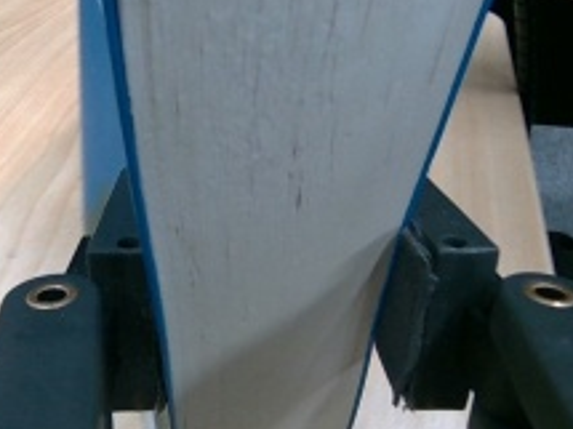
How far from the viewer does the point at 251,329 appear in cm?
8.3

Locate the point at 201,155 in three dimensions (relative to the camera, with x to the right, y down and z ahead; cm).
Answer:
(-1.0, -0.7, 6.7)

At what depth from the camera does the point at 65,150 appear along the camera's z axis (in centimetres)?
30.0

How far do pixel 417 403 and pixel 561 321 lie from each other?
0.03 meters

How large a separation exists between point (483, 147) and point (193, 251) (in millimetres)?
293

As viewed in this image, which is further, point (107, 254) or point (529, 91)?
point (529, 91)

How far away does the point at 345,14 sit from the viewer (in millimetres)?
62

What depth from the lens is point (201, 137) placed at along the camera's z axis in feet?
0.21

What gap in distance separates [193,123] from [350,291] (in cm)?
3.6

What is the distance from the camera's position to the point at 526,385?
6.7 centimetres

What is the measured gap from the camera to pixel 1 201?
10.51 inches

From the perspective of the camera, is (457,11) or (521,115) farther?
(521,115)

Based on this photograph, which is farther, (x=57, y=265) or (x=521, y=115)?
(x=521, y=115)

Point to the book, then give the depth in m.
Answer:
(289,99), 0.066 m

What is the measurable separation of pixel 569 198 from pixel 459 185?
1.09m

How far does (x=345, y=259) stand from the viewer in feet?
0.27

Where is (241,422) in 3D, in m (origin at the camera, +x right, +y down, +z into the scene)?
(-0.007, 0.033, 0.091)

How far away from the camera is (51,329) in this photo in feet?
0.22
